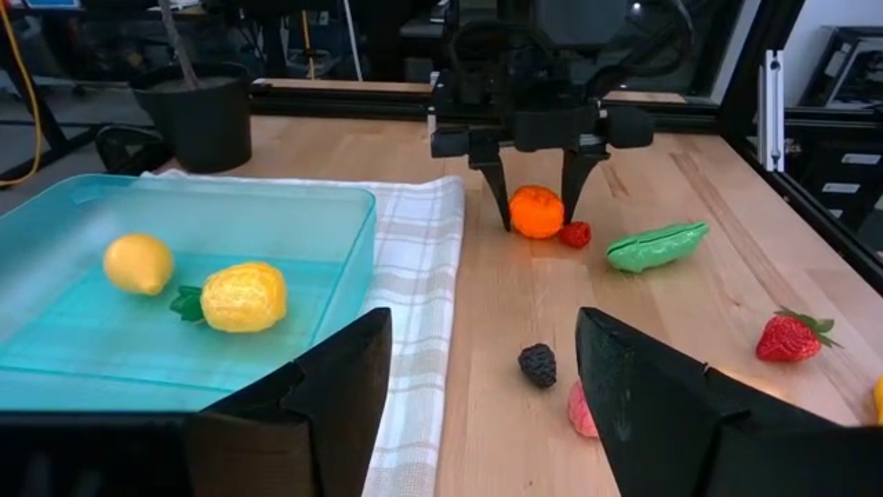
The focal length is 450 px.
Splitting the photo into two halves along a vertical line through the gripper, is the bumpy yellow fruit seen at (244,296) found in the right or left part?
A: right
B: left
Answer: B
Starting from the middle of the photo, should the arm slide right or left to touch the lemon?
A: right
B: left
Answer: B
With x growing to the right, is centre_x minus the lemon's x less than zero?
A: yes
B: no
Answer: B
